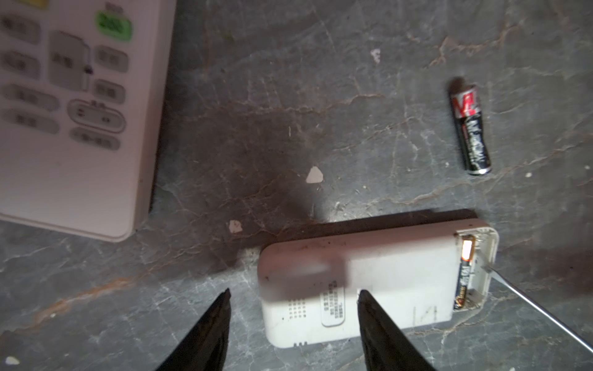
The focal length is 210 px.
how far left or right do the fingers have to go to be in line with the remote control 3.9 cm right
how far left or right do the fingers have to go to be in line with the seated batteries 9.5 cm right
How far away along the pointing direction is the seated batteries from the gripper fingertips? 1.9 cm
